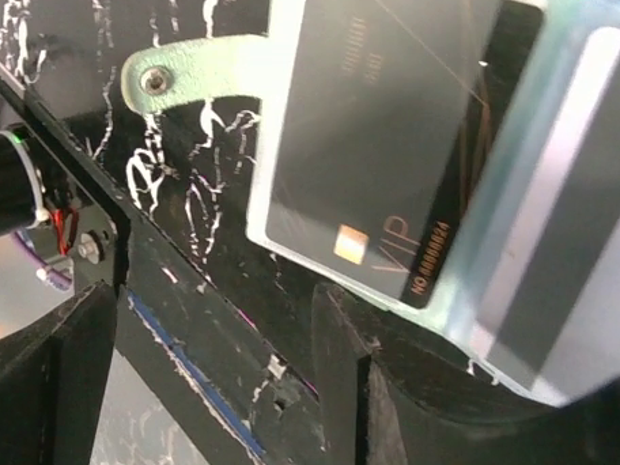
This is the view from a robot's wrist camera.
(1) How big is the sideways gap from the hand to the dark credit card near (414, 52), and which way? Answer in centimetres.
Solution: right by 5cm
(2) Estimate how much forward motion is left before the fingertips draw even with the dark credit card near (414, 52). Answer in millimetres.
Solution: about 35mm
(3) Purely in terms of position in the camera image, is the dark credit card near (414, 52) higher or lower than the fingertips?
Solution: higher
